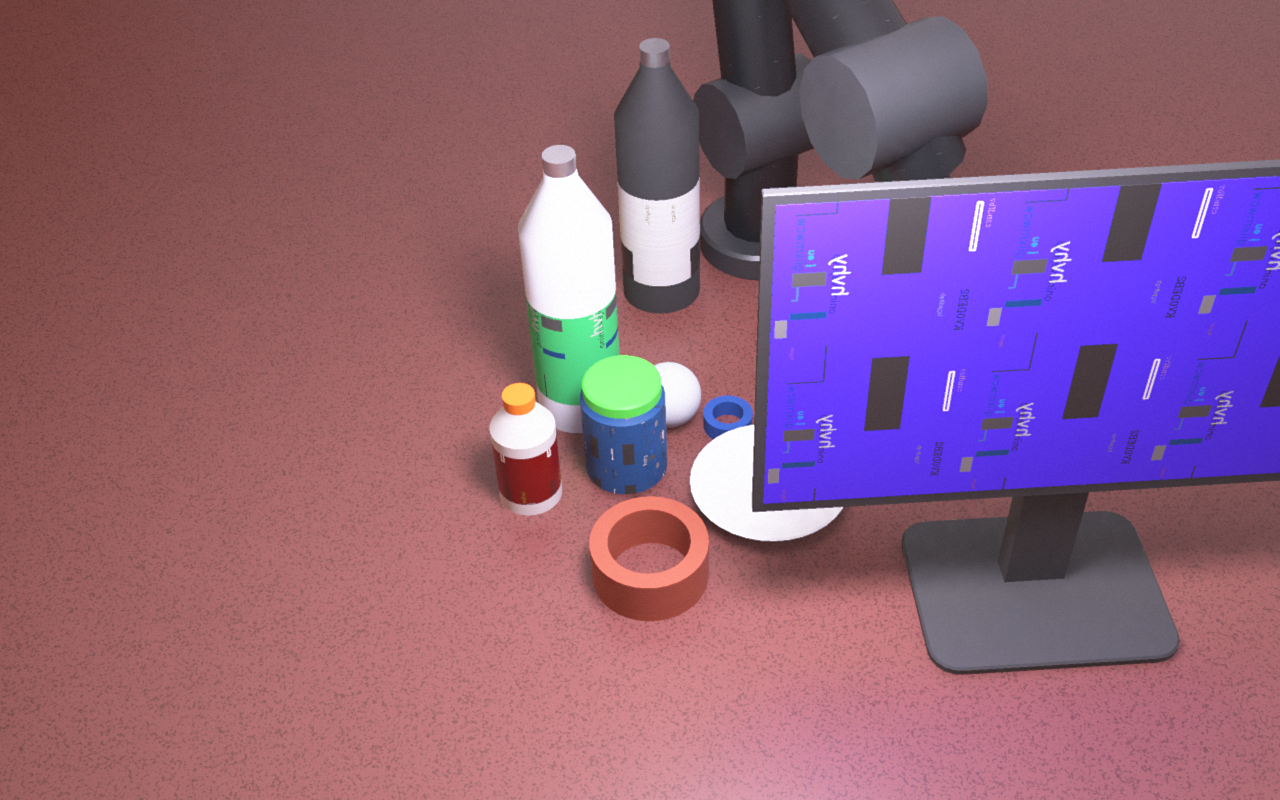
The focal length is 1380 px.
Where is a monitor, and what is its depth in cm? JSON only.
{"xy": [1021, 383], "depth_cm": 106.1}
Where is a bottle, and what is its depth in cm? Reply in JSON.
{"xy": [658, 186], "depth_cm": 143.0}
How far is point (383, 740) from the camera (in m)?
1.162
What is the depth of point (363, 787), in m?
1.131
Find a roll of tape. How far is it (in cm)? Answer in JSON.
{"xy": [644, 529], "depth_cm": 129.4}
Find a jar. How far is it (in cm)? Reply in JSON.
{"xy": [624, 424], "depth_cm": 128.2}
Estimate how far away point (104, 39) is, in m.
2.047
